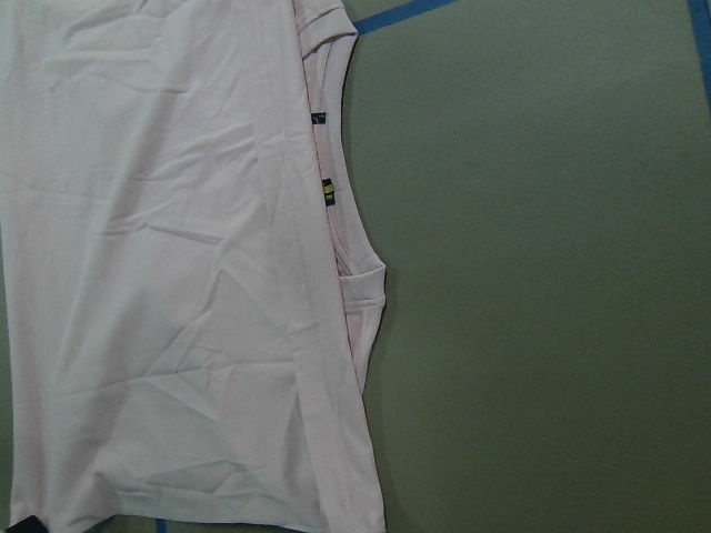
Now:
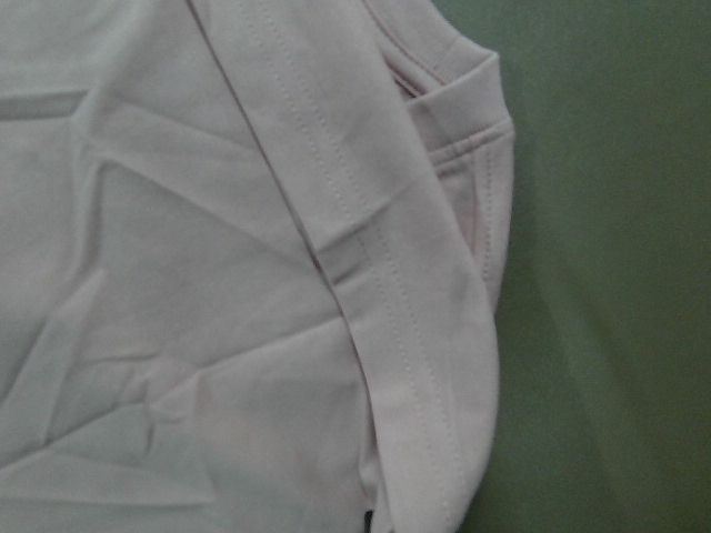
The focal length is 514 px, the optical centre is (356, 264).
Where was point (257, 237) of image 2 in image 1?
[269, 316]
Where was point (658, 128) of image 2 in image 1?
[451, 322]
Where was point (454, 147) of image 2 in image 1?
[357, 302]
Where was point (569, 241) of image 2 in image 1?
[396, 361]
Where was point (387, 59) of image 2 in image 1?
[338, 254]
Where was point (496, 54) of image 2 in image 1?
[384, 266]
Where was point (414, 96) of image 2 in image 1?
[346, 274]
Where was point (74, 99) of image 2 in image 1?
[218, 240]
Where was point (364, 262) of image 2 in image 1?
[306, 342]
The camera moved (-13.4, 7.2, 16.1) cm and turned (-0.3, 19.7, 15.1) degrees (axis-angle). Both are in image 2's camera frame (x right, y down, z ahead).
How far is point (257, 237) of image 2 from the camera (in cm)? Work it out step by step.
Match in image 1: (269, 316)
Lens distortion: small
Corrected for the turn = (269, 316) rotated by (0.3, -19.7, -15.1) degrees = (89, 368)
Disparity in x = 89 - 257 = -168 px
Pixels from centre = 89 - 356 = -267 px
Depth = (focal length * move right - pixels from centre * move ahead) / disparity = (514 * (-13.4) - (-267) * 16.1) / (-168) = (-6887.6 - (-4298.7)) / (-168) = -2588.9 / (-168) = 15.4 cm
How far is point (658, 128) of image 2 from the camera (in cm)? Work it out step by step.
Match in image 1: (451, 322)
Lens distortion: small
Corrected for the turn = (451, 322) rotated by (0.3, -19.7, -15.1) degrees = (286, 316)
Disparity in x = 286 - 658 = -372 px
Pixels from centre = 286 - 356 = -70 px
Depth = (focal length * move right - pixels from centre * move ahead) / disparity = (514 * (-13.4) - (-70) * 16.1) / (-372) = (-6887.6 - (-1127)) / (-372) = -5760.6 / (-372) = 15.5 cm
